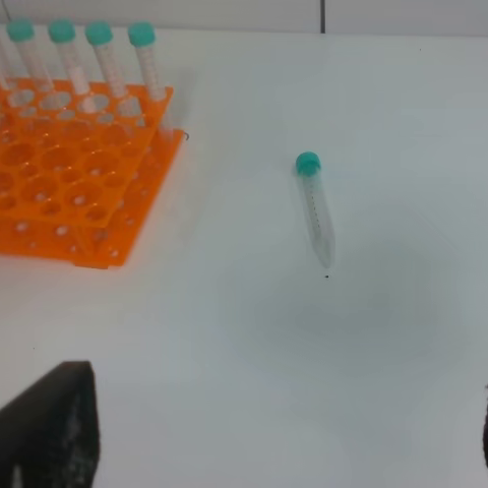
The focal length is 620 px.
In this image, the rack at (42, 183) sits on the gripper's left.
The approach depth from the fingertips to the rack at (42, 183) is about 33 centimeters.
